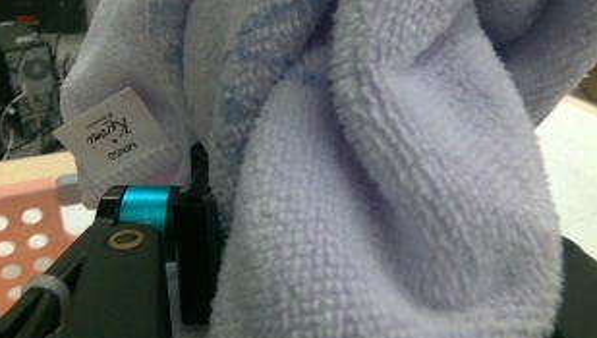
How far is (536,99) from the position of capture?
0.078m

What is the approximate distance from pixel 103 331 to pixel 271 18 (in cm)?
5.1

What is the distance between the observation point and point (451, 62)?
64 millimetres

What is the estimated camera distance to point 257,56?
6.7 cm

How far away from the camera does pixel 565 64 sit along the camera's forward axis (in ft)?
0.242

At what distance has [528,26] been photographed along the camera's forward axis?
74mm

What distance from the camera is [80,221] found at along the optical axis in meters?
0.220

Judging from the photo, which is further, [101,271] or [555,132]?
[555,132]

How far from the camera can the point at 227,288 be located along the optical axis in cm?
6.3

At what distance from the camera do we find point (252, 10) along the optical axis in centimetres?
6.5

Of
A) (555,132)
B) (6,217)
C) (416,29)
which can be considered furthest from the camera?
(555,132)

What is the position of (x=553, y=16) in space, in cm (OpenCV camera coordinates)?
(4.2, -2.6, 7.2)

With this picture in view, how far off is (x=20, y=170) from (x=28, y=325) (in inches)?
14.05

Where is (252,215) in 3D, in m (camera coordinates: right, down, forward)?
(-0.007, 0.007, 0.061)

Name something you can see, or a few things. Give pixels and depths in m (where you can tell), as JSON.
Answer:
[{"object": "small white label", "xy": [113, 136]}, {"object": "towel", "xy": [379, 140], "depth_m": 0.059}]

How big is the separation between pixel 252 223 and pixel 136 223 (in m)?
0.033

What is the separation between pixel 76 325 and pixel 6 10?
82.31 inches

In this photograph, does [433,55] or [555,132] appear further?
[555,132]
